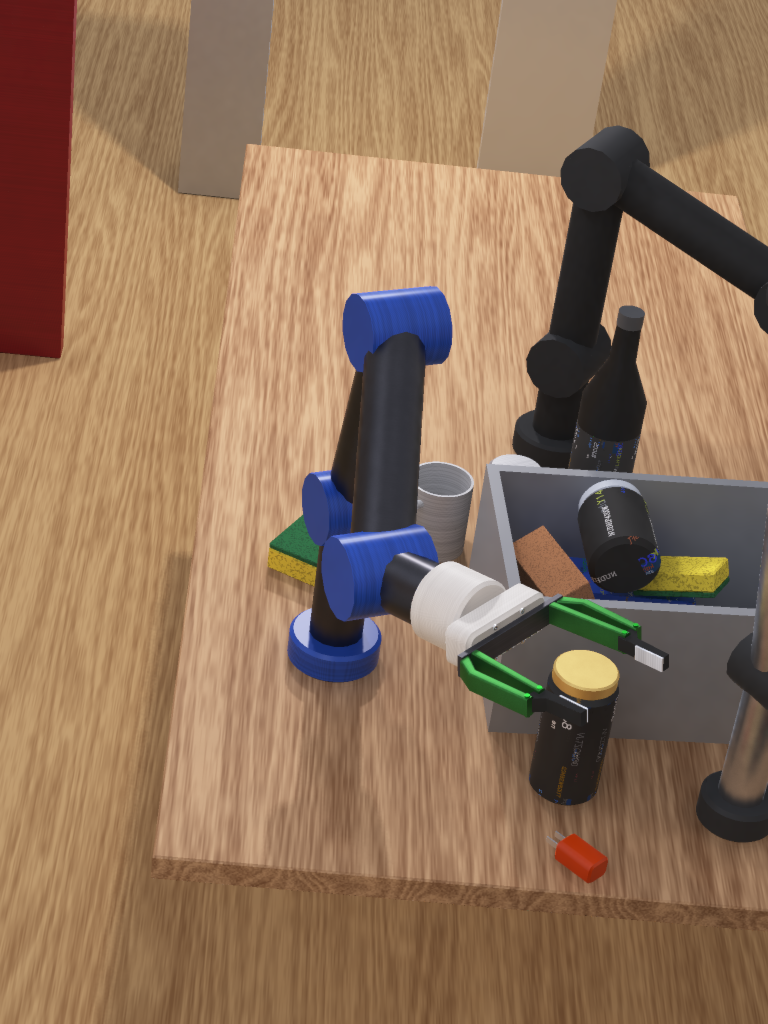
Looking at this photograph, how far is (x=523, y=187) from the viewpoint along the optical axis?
3481 mm

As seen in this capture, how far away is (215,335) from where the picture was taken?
4.24 meters

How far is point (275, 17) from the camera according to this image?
221.64 inches

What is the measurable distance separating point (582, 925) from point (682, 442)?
67.4cm

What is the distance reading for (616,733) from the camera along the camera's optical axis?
7.725 feet

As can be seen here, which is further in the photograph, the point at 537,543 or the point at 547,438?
the point at 547,438

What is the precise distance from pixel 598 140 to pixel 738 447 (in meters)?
0.51

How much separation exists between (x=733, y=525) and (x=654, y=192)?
0.40 m

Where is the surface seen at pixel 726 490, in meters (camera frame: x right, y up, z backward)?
(0.384, 0.024, -2.488)

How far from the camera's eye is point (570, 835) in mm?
2183

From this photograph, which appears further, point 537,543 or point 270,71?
point 270,71

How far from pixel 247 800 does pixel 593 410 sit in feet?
2.16

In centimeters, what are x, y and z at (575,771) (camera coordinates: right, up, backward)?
(19.2, -26.0, -222.6)

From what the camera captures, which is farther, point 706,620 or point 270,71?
point 270,71

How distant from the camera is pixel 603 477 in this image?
2.47 m

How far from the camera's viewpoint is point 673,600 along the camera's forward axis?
8.010 ft

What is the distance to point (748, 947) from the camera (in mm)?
3011

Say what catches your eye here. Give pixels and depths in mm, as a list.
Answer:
- charger (579, 857): 2160 mm
